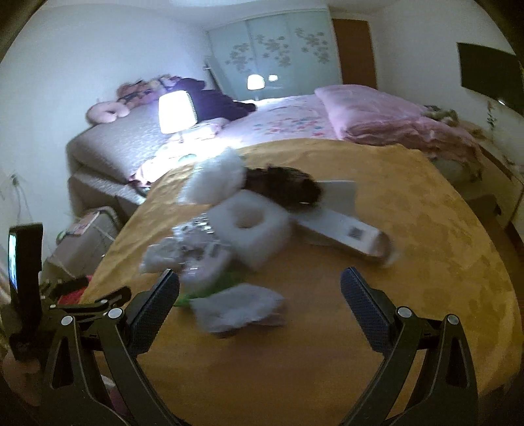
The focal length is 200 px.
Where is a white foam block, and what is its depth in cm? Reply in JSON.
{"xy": [248, 221], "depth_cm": 20.0}
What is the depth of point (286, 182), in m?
0.202
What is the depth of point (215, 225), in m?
0.206
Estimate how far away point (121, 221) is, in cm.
94.0
